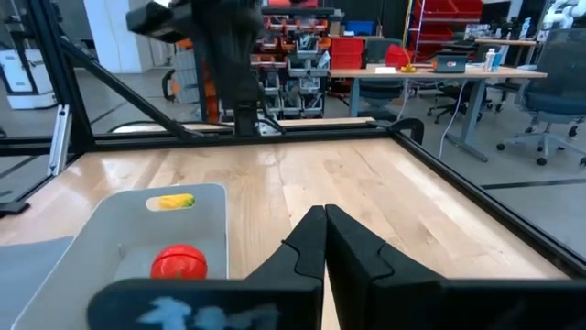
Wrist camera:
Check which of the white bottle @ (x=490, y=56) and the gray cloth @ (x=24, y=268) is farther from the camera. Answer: the white bottle
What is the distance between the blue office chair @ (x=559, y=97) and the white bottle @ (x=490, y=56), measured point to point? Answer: 72.1cm
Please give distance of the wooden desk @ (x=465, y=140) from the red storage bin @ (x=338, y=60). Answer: 159.8cm
